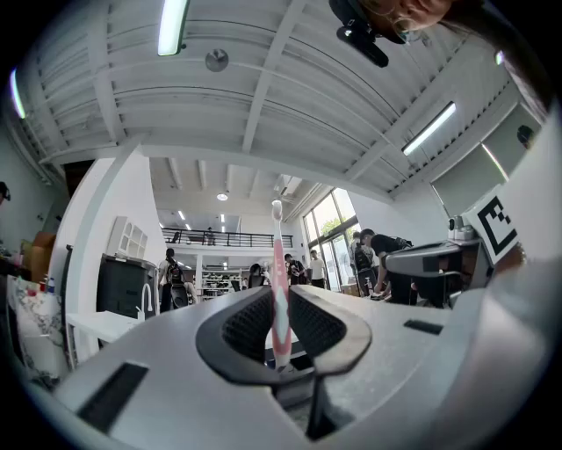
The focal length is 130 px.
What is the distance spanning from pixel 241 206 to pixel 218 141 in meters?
6.524

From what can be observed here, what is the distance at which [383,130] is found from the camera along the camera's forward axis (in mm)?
1479

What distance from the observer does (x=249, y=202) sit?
26.772 ft

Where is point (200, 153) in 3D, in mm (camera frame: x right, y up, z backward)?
(-1005, 877, -1417)

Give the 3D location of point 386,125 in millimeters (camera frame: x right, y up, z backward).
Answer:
(1603, 1464, -1389)

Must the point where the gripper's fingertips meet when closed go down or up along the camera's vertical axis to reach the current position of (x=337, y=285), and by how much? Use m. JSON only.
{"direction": "down", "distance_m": 2.629}

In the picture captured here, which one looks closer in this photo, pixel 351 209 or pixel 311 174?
pixel 311 174

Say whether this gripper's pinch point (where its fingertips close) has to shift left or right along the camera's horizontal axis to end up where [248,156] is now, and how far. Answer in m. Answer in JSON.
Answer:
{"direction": "left", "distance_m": 0.414}

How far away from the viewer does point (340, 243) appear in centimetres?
536.3

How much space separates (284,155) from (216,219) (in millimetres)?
7134

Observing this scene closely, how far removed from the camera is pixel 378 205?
3568 mm

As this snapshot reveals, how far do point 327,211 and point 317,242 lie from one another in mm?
1678

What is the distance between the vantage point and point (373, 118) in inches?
52.19

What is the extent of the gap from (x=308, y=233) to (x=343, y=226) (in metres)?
2.634

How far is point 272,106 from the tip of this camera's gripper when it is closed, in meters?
1.798

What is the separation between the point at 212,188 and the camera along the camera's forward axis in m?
7.103

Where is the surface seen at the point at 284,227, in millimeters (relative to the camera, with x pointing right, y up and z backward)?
(253, -296, -8374)

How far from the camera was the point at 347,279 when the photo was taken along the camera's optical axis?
4710 millimetres

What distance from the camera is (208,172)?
607.4 centimetres

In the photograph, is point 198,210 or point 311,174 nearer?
point 311,174

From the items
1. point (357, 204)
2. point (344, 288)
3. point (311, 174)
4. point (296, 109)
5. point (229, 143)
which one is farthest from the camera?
point (357, 204)

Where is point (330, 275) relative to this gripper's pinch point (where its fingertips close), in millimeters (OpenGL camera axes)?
(2286, -2359, -5445)

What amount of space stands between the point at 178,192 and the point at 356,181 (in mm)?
8325

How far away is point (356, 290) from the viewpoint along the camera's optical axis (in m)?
3.360

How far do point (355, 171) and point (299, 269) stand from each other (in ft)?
8.437

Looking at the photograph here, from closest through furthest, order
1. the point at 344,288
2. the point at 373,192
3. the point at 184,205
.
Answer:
the point at 373,192, the point at 344,288, the point at 184,205

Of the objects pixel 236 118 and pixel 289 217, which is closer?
pixel 236 118
